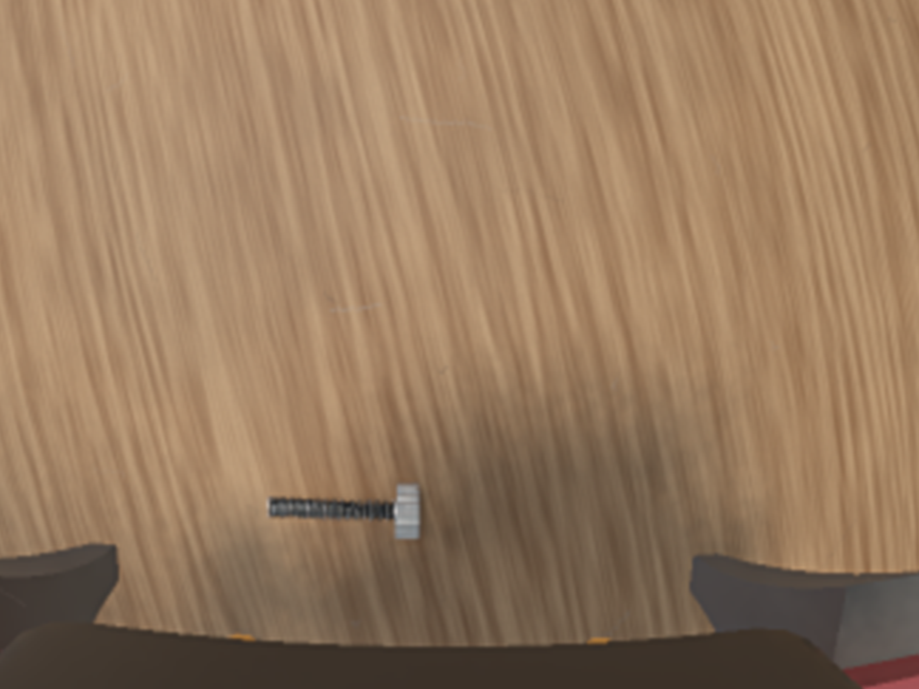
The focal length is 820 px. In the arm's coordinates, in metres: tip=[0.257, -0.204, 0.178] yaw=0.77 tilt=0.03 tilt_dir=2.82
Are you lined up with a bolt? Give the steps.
Bolt: at (355, 508)
Going straight down, the gripper lands at: (405, 462)
Error right in the picture ≈ -0.012 m
Error up in the picture ≈ -0.011 m
Picture right, in the arm's axes = (cos(yaw), sin(yaw)) = (cos(0.77), sin(0.77)) = (0.718, 0.696)
Picture up, in the arm's axes = (-sin(yaw), cos(yaw)) = (-0.696, 0.718)
Move = error right · picture right + error up · picture up = -0.012 · (0.718, 0.696) + (-0.011) · (-0.696, 0.718) = (-0.001, -0.016) m
New position = tip + move = (0.257, -0.204) + (-0.001, -0.016) = (0.256, -0.220) m
Length of the move = √((-0.001)² + (-0.016)²) = 0.016 m
Lined up (within 0.02 m)? 0.016 < 0.02, so yes
